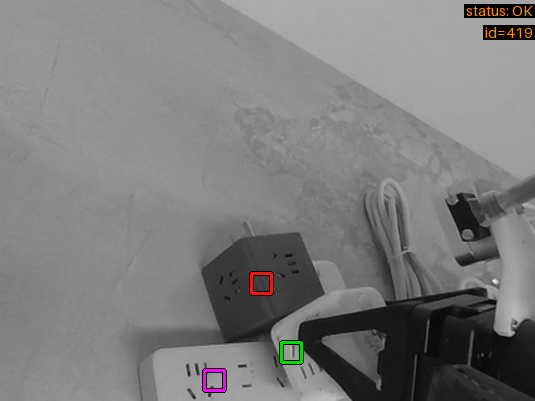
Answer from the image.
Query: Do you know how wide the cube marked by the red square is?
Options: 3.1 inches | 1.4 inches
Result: 3.1 inches
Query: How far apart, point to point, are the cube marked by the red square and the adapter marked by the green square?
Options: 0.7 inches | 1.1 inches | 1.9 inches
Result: 1.9 inches
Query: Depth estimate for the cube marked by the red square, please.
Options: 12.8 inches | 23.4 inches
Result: 12.8 inches
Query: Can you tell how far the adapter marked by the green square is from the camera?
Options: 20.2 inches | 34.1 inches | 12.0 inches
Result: 12.0 inches
